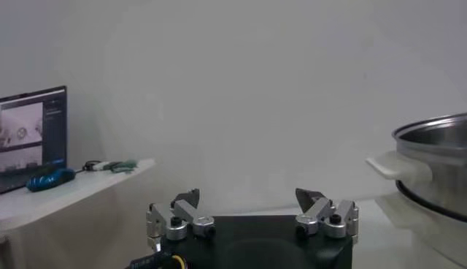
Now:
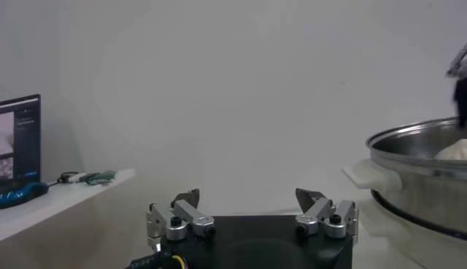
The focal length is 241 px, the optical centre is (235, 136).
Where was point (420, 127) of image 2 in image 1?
[451, 120]
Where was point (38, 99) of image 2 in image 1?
[64, 90]
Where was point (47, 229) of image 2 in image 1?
[72, 215]
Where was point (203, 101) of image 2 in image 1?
[222, 93]
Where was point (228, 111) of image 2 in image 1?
[247, 103]
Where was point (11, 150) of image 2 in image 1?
[40, 139]
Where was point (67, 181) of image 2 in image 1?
[91, 169]
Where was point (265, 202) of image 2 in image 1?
[282, 194]
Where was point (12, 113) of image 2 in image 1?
[40, 104]
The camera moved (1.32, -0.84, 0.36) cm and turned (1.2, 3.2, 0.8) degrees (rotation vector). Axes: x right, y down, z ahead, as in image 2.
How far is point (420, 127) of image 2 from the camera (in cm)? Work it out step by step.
In image 1: (451, 120)
Lens distortion: small
Corrected for the turn = (451, 120) rotated by (-1.2, -3.2, -0.8) degrees = (427, 123)
Shift in x = 427 − 420 = 7 px, too small to triangulate
Estimated depth ≈ 39.7 cm
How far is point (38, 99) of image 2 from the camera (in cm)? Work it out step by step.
In image 1: (64, 90)
Lens distortion: small
Corrected for the turn = (64, 90) rotated by (-1.2, -3.2, -0.8) degrees = (43, 96)
Shift in x = 43 − 38 = 5 px, too small to triangulate
Estimated depth ≈ 64.3 cm
